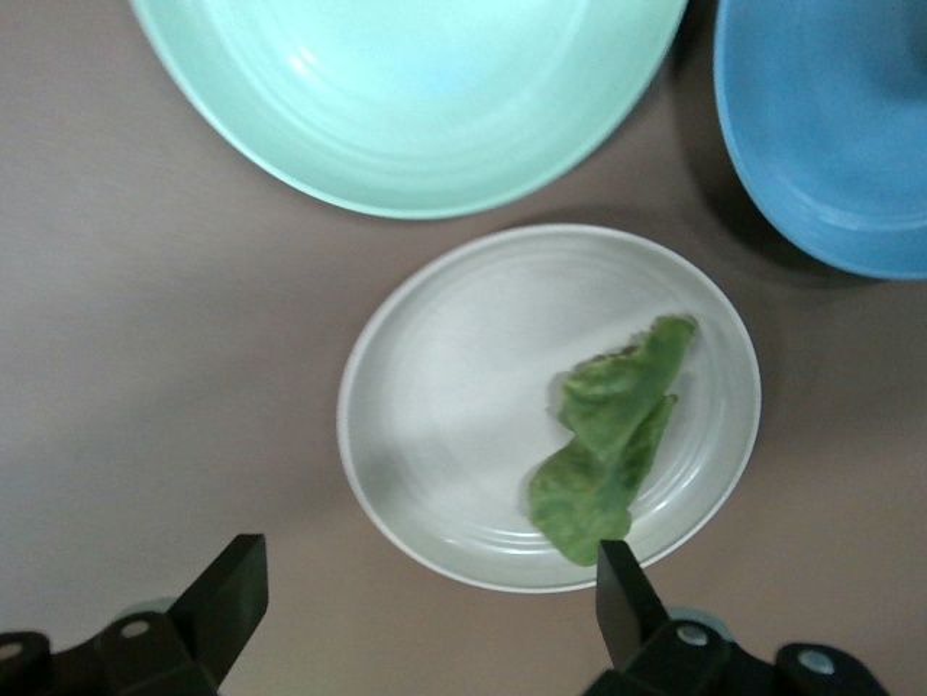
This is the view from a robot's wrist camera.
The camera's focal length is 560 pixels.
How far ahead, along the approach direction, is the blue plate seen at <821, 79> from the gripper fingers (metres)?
0.080 m
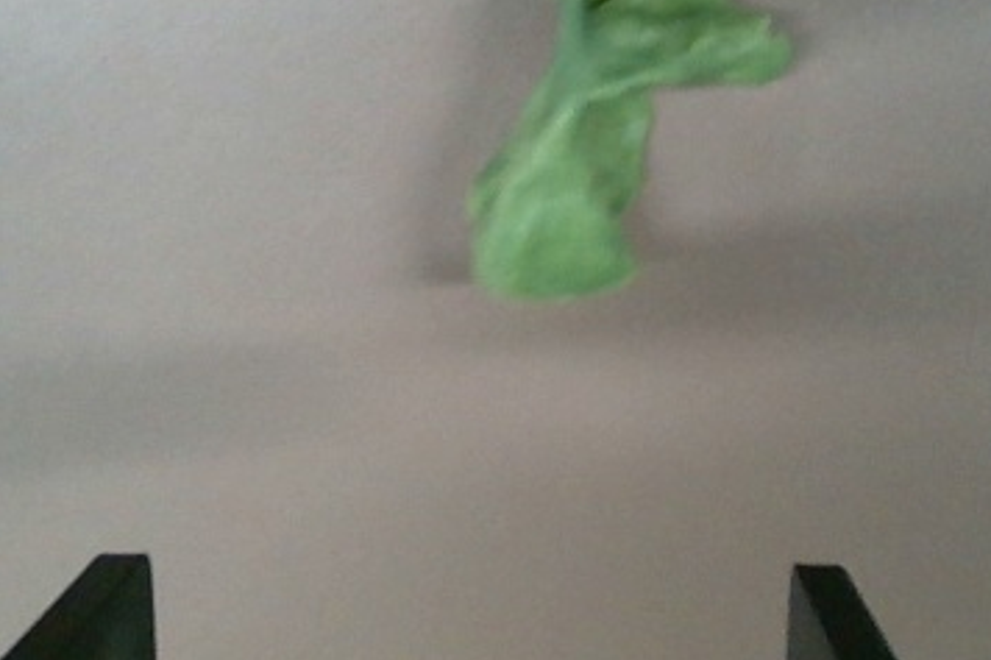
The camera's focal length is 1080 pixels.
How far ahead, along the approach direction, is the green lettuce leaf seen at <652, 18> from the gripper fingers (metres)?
0.114 m
